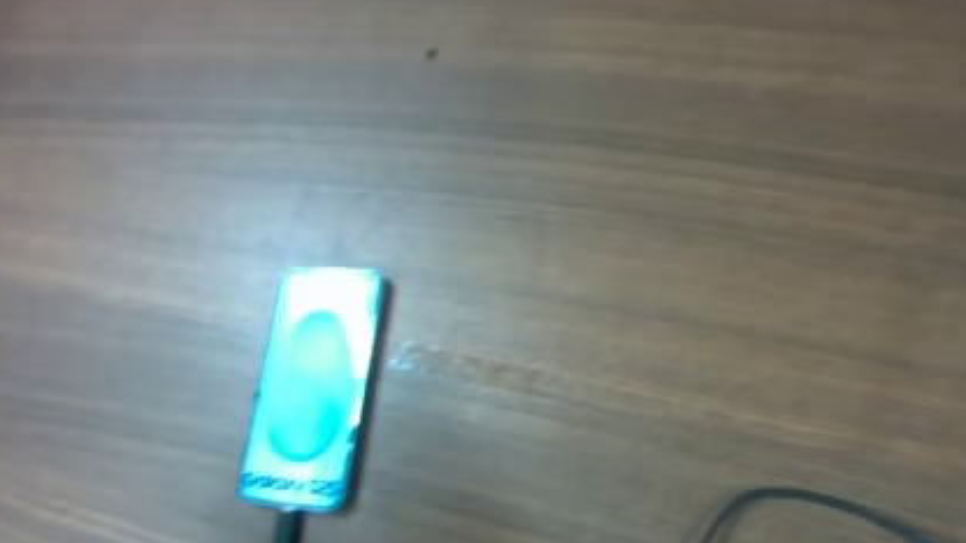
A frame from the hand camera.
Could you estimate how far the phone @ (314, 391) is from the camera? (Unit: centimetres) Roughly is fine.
~45 centimeters

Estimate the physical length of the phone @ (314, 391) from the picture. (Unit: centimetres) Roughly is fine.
~15 centimeters

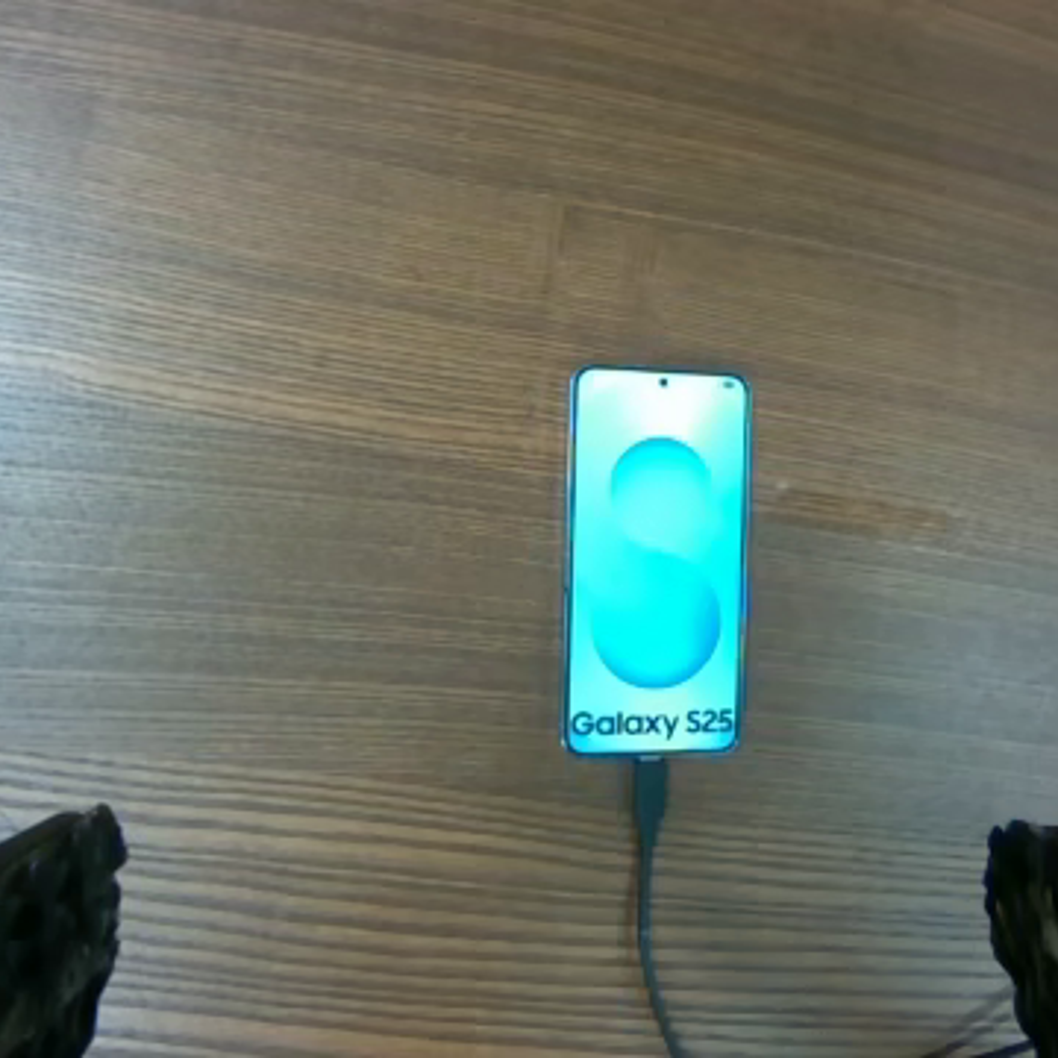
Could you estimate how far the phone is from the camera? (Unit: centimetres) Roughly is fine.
~36 centimeters

